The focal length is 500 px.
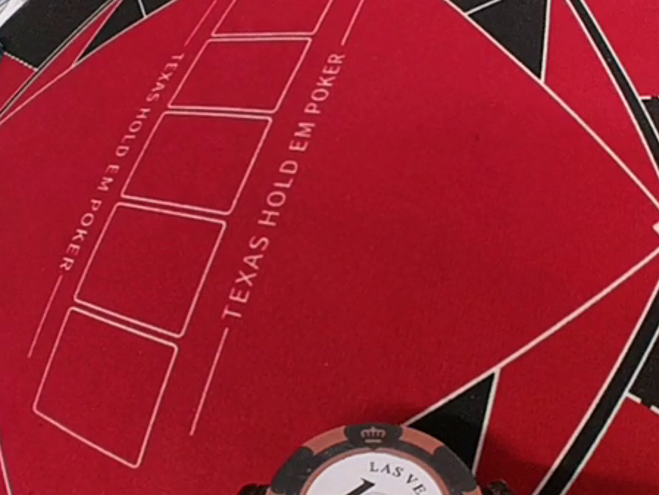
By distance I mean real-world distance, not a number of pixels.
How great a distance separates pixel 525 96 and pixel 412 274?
6.4 centimetres

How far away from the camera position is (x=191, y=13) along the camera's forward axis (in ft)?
0.640

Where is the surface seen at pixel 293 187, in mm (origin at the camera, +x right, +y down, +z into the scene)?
(-10, -17, 139)

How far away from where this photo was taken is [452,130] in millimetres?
134

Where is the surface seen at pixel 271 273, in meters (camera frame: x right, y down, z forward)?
(-0.015, 0.007, 0.129)

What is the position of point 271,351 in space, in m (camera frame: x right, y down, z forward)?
(-0.014, 0.025, 0.120)

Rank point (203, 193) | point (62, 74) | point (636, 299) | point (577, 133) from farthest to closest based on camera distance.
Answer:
point (62, 74) → point (203, 193) → point (577, 133) → point (636, 299)

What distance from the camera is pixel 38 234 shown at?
161 millimetres

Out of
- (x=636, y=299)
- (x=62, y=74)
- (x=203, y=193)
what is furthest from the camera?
(x=62, y=74)

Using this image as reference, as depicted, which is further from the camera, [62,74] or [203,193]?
[62,74]

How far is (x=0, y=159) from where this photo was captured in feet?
0.626

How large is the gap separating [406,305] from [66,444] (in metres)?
0.103

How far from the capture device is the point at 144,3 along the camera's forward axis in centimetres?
21.2

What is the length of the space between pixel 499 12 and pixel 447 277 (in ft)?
0.322

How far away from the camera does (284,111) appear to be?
0.503ft

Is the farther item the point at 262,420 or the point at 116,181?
the point at 116,181

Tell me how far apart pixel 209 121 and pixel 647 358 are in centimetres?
14.5

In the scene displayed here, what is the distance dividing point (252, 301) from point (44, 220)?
9.5 cm

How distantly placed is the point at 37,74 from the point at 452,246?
8.62 inches

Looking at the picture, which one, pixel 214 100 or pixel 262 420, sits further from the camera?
pixel 214 100

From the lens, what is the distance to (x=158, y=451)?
0.116m

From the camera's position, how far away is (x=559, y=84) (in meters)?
0.132

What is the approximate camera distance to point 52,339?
14.0 centimetres
